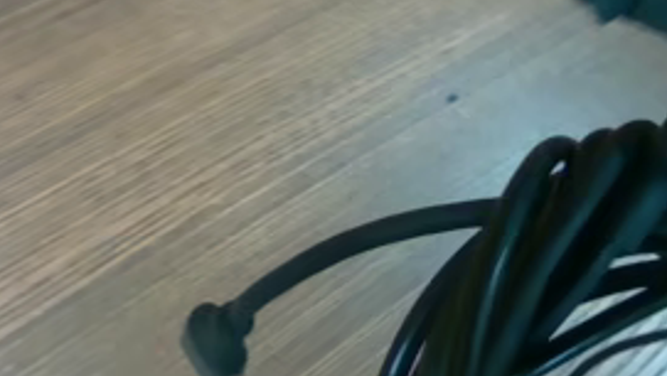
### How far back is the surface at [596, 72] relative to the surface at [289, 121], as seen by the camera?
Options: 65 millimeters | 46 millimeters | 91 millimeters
65 millimeters

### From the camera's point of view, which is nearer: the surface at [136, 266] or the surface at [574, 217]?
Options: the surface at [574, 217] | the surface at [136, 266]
the surface at [574, 217]

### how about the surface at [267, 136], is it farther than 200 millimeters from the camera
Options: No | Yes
Yes

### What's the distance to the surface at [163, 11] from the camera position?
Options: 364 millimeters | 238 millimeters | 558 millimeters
364 millimeters

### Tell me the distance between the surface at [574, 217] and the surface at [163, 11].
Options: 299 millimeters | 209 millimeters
299 millimeters

